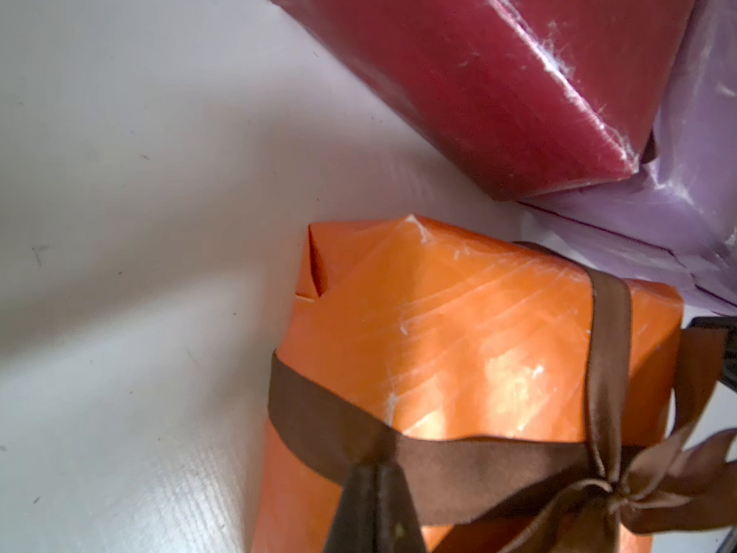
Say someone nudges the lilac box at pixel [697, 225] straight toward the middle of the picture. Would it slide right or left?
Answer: left
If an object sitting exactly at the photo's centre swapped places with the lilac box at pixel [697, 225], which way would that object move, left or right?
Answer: right
